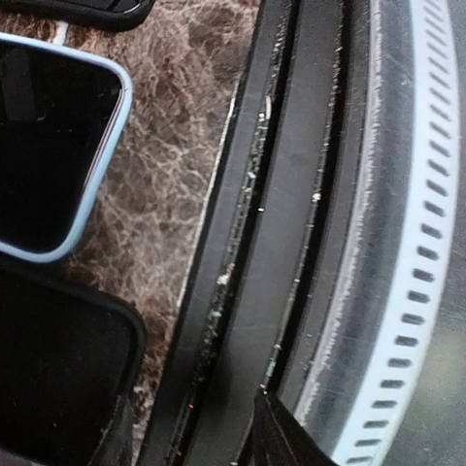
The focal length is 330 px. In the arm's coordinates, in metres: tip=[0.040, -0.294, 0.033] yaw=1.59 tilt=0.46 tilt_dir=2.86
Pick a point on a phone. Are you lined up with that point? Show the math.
Phone: pixel (4, 125)
Where the gripper would land: (182, 378)
Error right in the picture ≈ -0.062 m
Error up in the picture ≈ 0.093 m
Picture right, in the arm's axes = (cos(yaw), sin(yaw)) = (cos(1.59), sin(1.59)) = (-0.019, 1.000)
Picture up, in the arm's axes = (-sin(yaw), cos(yaw)) = (-1.000, -0.019)
Move = error right × picture right + error up × picture up = -0.062 × (-0.019, 1.000) + 0.093 × (-1.000, -0.019) = (-0.092, -0.064) m
Goal = tip + move = (0.040, -0.294) + (-0.092, -0.064) = (-0.052, -0.358) m
Distance to move = √((-0.092)² + (-0.064)²) = 0.112 m
Lined up (within 0.02 m)? 0.112 ≥ 0.02, so no
